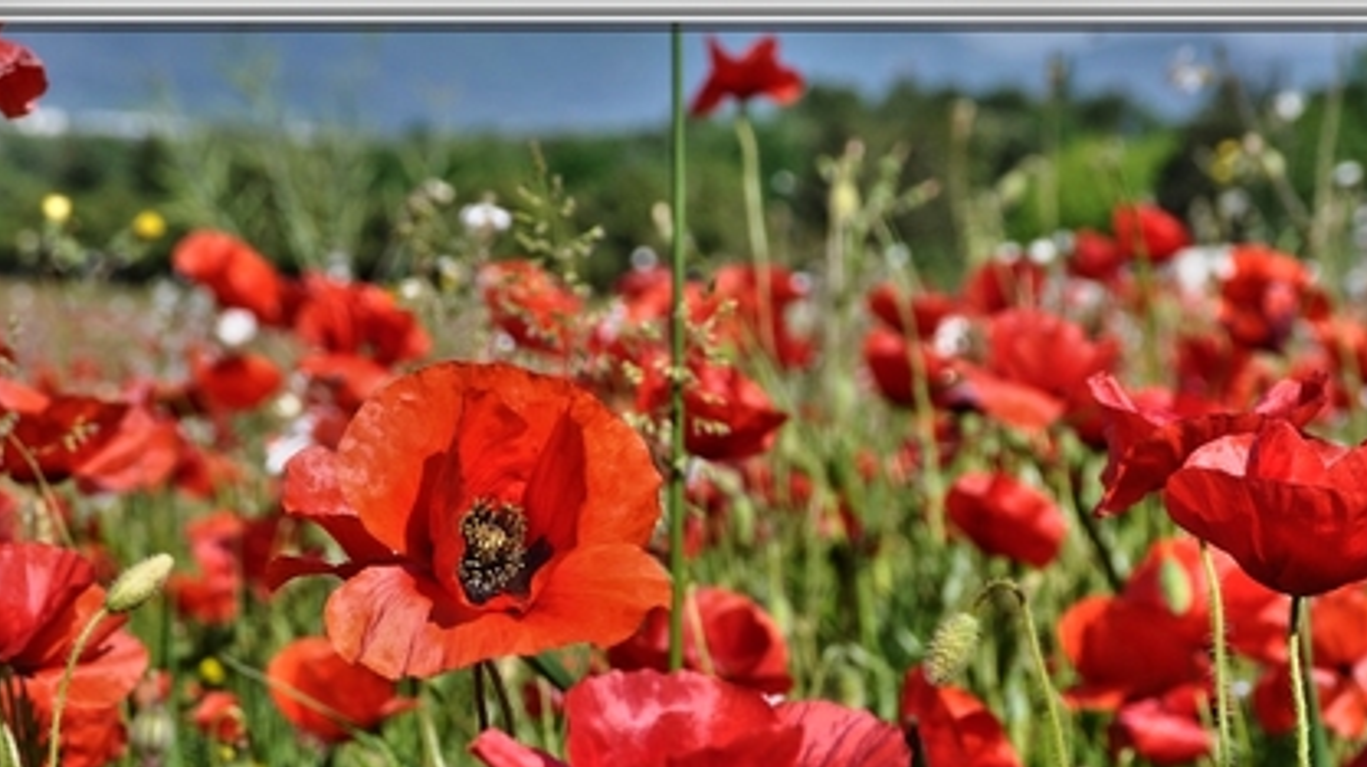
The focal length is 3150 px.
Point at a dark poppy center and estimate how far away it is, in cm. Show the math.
Location: (493, 552)
Endpoints: (486, 601), (499, 503)
Span in the image = sqrt((499 - 486)**2 + (601 - 503)**2) = 99 px
Physical span ~ 1.8 cm
Distance = focal length * physical span / span in the image = 3150 * 1.8 / 99 = 57.3 cm
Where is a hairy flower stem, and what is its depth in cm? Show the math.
Location: (676, 352)
Endpoints: (676, 24), (676, 667)
Span in the image = 667 - 24 = 643 px
Physical span ~ 12.4 cm
Distance = focal length * physical span / span in the image = 3150 * 12.4 / 643 = 60.7 cm
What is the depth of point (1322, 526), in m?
0.55
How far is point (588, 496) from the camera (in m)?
0.55
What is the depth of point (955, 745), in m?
0.68
